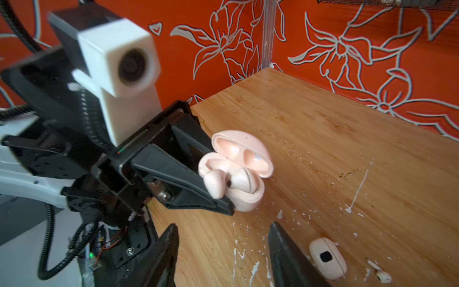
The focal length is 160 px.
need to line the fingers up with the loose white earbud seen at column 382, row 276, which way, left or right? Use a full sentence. The side of the gripper that the loose white earbud seen at column 382, row 276 is on is the right.
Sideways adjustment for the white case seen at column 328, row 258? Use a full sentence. Compared with the fingertips, the white case seen at column 328, row 258 sits off to the side by 17.2 centimetres right.
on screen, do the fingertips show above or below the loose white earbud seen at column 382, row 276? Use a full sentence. The fingertips appear above the loose white earbud seen at column 382, row 276 in the image.
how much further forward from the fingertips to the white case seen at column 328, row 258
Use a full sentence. The approach depth from the fingertips to the white case seen at column 328, row 258 is about 9.7 centimetres.
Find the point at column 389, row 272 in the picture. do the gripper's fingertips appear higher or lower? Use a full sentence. In the picture, the gripper's fingertips appear higher than the point at column 389, row 272.
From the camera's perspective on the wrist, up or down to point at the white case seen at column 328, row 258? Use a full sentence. Judging by the wrist camera, the tool tip reaches alignment with the white case seen at column 328, row 258 by moving down.
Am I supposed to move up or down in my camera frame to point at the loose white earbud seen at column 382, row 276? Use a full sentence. Seen from the hand camera, aiming at the loose white earbud seen at column 382, row 276 calls for a shift down.
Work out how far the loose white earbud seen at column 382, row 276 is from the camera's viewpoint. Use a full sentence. The loose white earbud seen at column 382, row 276 has a depth from the camera of 26.0 centimetres.
